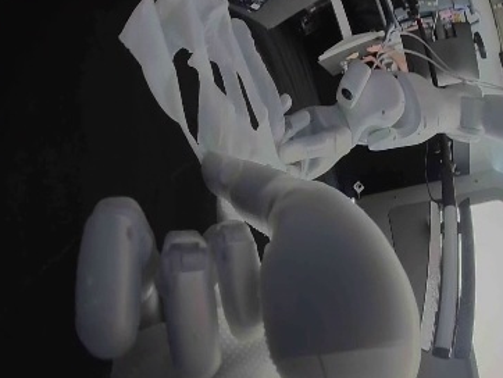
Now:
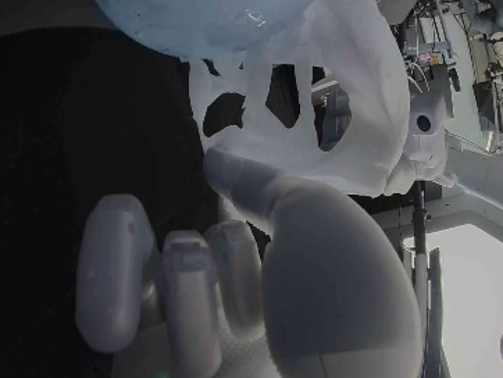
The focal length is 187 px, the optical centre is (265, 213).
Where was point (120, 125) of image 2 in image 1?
[133, 82]
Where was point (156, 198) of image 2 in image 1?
[169, 151]
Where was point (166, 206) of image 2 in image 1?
[179, 159]
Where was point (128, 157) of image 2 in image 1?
[141, 111]
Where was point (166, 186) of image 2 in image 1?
[179, 141]
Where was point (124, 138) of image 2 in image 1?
[137, 93]
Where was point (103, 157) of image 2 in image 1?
[116, 111]
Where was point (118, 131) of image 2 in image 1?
[131, 87]
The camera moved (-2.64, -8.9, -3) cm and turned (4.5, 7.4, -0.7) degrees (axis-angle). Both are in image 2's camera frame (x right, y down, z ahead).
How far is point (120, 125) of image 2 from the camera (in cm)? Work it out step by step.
Match in image 1: (133, 82)
Lens distortion: too large to triangulate
Depth ≈ 44.6 cm
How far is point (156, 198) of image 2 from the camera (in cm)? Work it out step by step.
Match in image 1: (169, 151)
Lens distortion: too large to triangulate
Depth ≈ 56.8 cm
